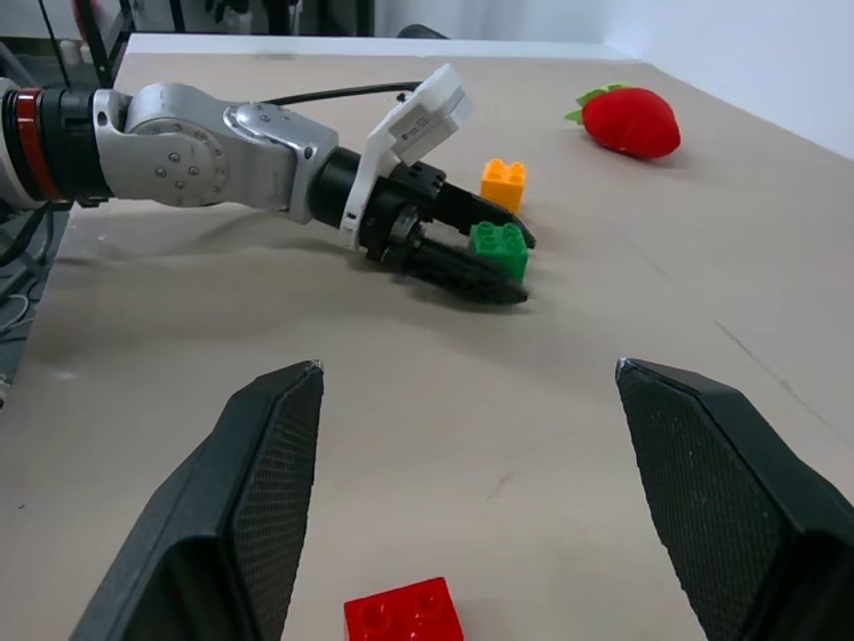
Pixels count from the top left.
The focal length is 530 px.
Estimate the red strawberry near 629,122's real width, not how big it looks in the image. 6.0cm.
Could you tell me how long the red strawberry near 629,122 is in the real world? 10.1cm.
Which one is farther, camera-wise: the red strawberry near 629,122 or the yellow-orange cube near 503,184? The red strawberry.
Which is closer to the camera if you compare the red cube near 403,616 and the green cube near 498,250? The red cube.
